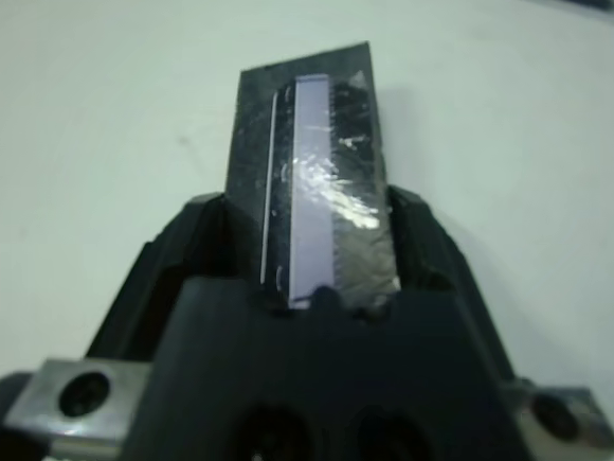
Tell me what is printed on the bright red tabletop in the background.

The background surface is white, not red.

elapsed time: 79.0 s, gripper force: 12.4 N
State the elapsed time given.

79.0 s

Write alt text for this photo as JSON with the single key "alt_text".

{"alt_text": "A black gripper holding a dark rectangular item with a pale lilac stripe and a shiny surface, above a white surface."}

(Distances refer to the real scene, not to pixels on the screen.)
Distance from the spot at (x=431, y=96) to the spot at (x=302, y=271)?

11.2 centimetres.

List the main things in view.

Gripper, flat dark rectangular item, white surface

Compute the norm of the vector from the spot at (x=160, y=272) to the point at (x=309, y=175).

5.4 centimetres.

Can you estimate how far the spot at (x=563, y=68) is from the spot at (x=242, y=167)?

15.1 centimetres.

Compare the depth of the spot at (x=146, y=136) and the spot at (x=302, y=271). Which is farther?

The spot at (x=146, y=136).

